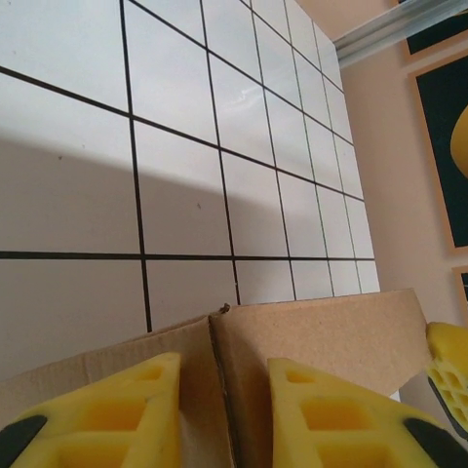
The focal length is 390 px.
Prompt: With respect to the gripper, is the box at pixel x=366, y=338 located on the left or on the right?
Response: Right.

Prompt: Would the box at pixel x=366, y=338 remain out ahead of the end effector after it moves 3 centimeters forward? Reply YES or NO.
Response: YES.

